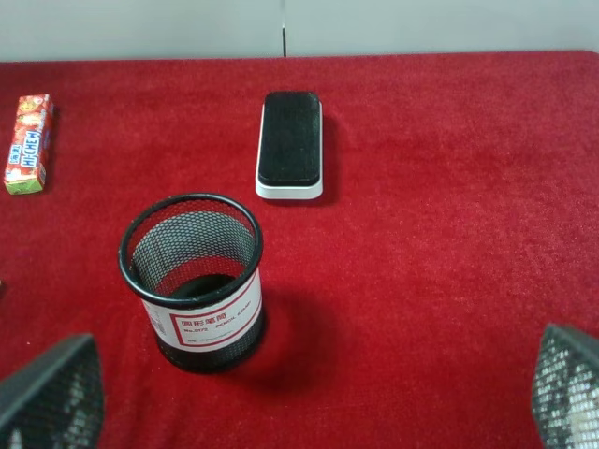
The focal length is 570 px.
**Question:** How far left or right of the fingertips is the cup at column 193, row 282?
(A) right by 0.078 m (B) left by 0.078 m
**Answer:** B

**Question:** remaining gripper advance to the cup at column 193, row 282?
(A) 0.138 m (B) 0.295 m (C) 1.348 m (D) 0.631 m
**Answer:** B

